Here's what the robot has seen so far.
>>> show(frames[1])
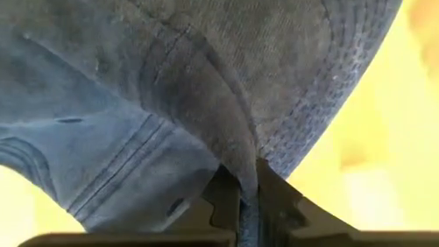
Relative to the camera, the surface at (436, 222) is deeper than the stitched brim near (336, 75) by 0.08 m.
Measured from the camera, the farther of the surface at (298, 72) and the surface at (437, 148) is the surface at (437, 148).
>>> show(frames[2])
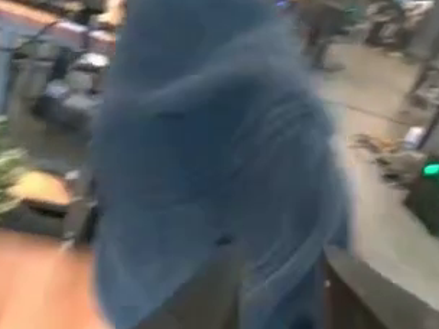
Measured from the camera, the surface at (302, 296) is 0.15 m away.
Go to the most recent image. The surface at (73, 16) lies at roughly 1.94 m from the camera.
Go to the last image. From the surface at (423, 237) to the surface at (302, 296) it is 3.57 m.
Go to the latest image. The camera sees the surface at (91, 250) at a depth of 0.77 m.
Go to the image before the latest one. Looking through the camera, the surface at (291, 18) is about 0.11 m away.
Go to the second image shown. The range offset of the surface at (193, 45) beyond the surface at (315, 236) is 0.03 m.
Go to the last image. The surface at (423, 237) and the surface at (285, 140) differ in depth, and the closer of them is the surface at (285, 140).
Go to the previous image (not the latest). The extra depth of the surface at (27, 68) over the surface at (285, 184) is 0.02 m.
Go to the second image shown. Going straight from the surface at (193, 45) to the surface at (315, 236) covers 0.09 m.
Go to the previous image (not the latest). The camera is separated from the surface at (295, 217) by 0.06 m.
